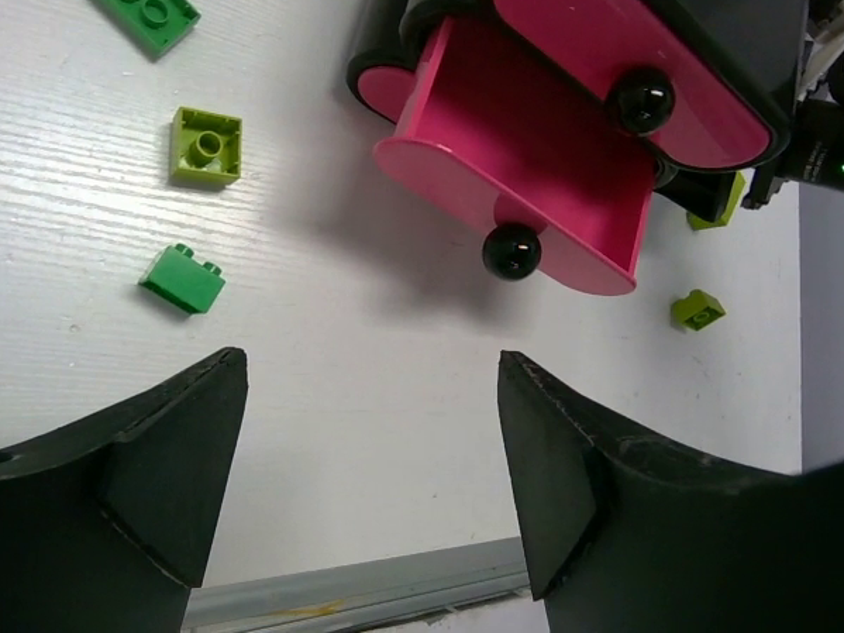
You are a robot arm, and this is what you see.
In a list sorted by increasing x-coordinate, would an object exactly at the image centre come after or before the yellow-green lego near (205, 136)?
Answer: after
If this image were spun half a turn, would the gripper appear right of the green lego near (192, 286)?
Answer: no
